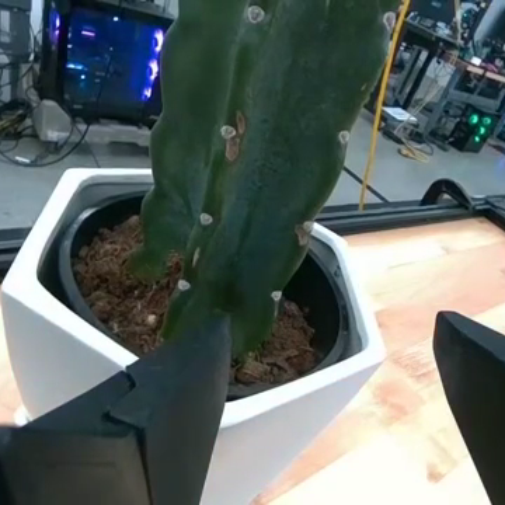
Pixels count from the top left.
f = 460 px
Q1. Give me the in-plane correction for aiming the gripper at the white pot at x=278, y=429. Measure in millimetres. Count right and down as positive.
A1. [-16, 52]

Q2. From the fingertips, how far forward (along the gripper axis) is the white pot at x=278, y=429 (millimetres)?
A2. 27

